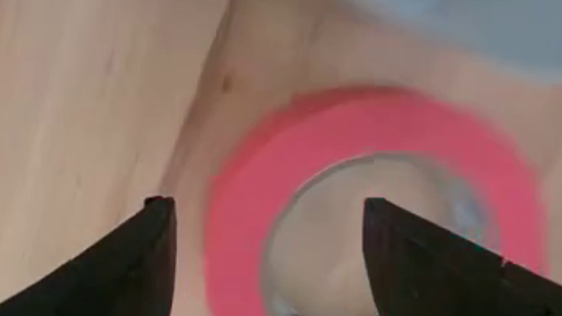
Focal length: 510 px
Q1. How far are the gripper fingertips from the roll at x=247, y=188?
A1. Around 0.047 metres, I'd say.

